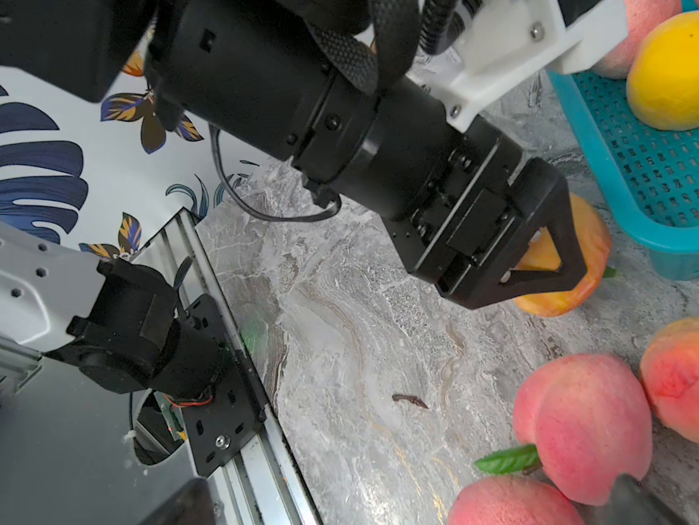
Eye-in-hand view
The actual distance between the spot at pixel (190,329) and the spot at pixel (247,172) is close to 33.5 cm.
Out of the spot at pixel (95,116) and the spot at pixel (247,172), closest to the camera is the spot at pixel (95,116).
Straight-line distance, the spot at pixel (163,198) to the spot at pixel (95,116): 12.9 cm.
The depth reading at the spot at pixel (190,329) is 42.3 cm.
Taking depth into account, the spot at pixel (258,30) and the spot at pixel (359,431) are 28.3 cm apart.
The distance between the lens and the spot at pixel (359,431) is 33.4 cm.
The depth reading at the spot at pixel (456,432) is 28.9 cm.
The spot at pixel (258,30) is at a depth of 13.9 cm.
